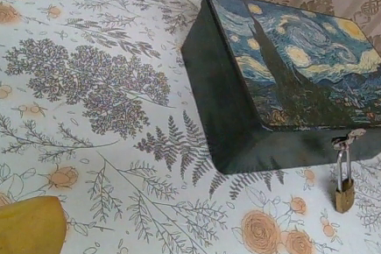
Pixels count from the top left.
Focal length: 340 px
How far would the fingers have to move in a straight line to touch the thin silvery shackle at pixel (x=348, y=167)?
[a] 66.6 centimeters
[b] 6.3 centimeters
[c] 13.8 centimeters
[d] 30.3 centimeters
d
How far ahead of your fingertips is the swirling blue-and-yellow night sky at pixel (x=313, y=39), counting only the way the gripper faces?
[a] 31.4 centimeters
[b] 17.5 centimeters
a
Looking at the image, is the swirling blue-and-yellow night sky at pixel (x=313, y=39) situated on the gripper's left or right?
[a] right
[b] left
a
